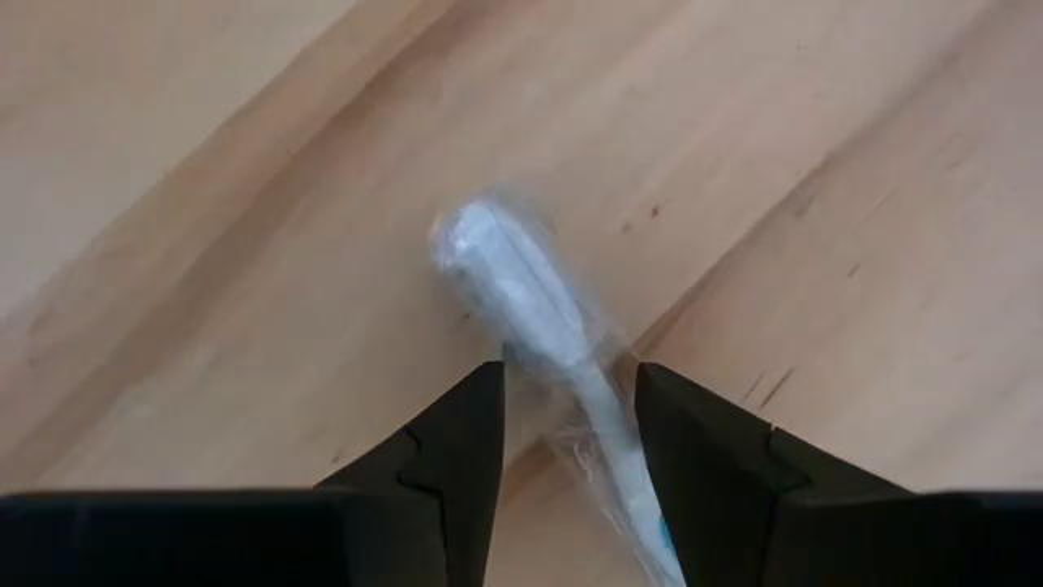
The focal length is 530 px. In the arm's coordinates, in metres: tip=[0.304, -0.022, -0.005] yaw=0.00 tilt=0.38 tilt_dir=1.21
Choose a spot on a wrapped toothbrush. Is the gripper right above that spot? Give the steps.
Wrapped toothbrush: pixel (520, 297)
Where the gripper would land: (572, 388)
Offset right in the picture ≈ -0.011 m
Offset up in the picture ≈ 0.020 m
Picture right, in the arm's axes = (cos(yaw), sin(yaw)) = (cos(0.00), sin(0.00)) = (1.000, 0.000)
Picture up, in the arm's axes = (-sin(yaw), cos(yaw)) = (0.000, 1.000)
Move = offset right · picture right + offset up · picture up = -0.011 · (1.000, 0.000) + 0.020 · (0.000, 1.000) = (-0.011, 0.020) m
Target = tip + move = (0.304, -0.022) + (-0.011, 0.020) = (0.293, -0.002) m
Length of the move = √((-0.011)² + 0.020²) = 0.023 m
Lined up (within 0.02 m)? 0.023 ≥ 0.02, so no
